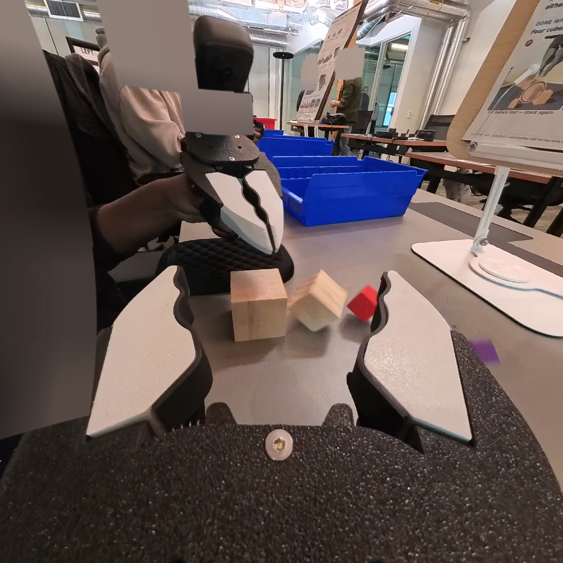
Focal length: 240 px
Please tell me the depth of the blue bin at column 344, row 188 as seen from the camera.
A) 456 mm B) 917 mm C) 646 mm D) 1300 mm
A) 456 mm
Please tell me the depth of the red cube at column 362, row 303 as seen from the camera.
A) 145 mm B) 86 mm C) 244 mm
C) 244 mm
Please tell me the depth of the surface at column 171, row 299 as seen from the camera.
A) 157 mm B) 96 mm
B) 96 mm
